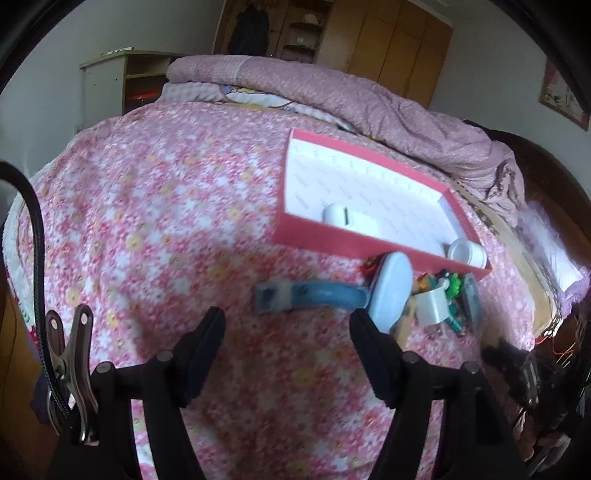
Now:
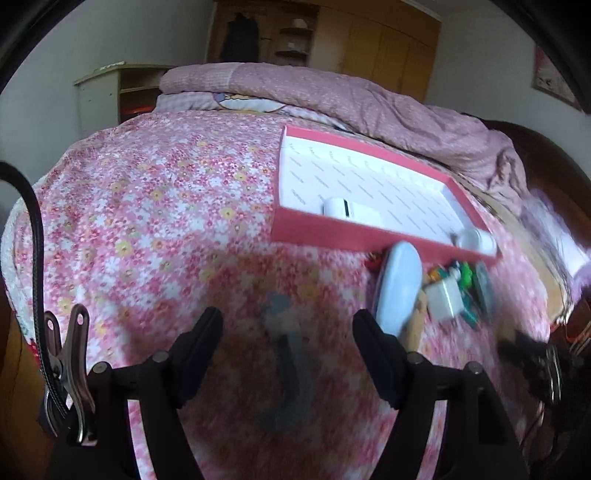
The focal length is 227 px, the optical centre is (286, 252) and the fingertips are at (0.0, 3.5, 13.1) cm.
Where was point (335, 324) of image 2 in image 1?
[330, 323]
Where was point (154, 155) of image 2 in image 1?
[162, 149]
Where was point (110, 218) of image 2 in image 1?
[119, 213]
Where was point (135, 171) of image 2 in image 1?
[143, 165]
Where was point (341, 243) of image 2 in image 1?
[339, 249]
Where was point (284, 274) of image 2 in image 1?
[286, 275]
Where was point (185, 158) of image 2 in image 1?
[193, 155]
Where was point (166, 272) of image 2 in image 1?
[175, 268]
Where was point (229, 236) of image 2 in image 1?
[235, 237]
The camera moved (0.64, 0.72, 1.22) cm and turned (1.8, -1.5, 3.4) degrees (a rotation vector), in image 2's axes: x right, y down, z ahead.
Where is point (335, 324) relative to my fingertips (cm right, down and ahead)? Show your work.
Match in image 1: (330, 323)
Lens distortion: small
Corrected for the turn = (330, 323) rotated by (-1.8, 1.5, -3.4) degrees = (341, 328)
Parallax in x = 341 − 335 = 6 px, too small to triangulate
Estimated depth ≈ 13.5 cm
Right of the camera ≈ 3.1 cm
Down from the camera ≈ 4.5 cm
From the fingertips = (right, down, depth) − fingertips = (3.1, 4.5, 13.5) − (0.0, 3.5, 13.1) = (3.1, 1.0, 0.4) cm
Between the fingers? maybe
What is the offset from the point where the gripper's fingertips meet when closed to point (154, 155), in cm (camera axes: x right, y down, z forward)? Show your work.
Match in image 1: (162, 149)
Lens distortion: too large to triangulate
Estimated depth ≈ 22.2 cm
Right of the camera ≈ -15.9 cm
Down from the camera ≈ -11.7 cm
From the fingertips = (right, down, depth) − fingertips = (-15.9, -11.7, 22.2) − (0.0, 3.5, 13.1) = (-15.9, -15.2, 9.1) cm
Between the fingers? no
